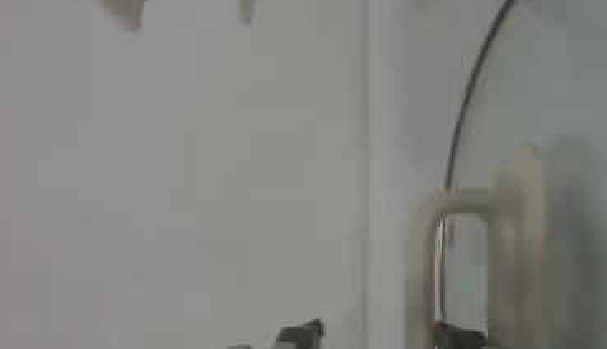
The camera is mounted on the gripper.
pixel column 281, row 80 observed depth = 578 mm
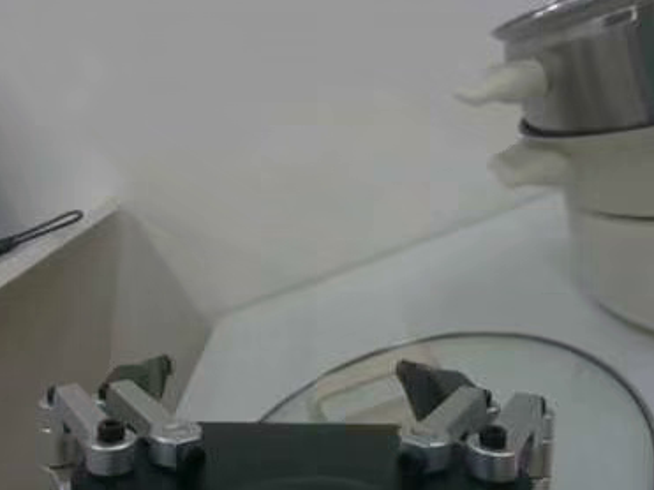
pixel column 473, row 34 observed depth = 689 mm
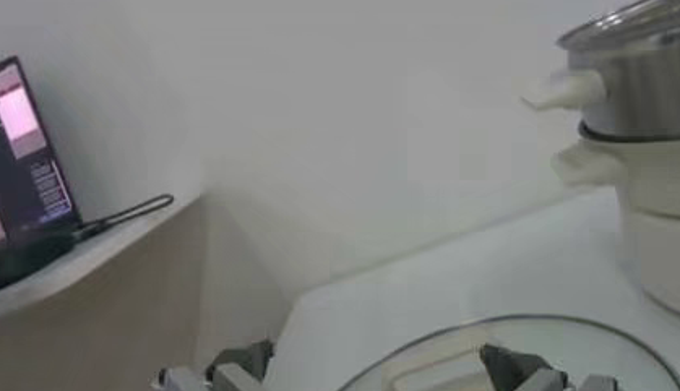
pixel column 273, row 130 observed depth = 750 mm
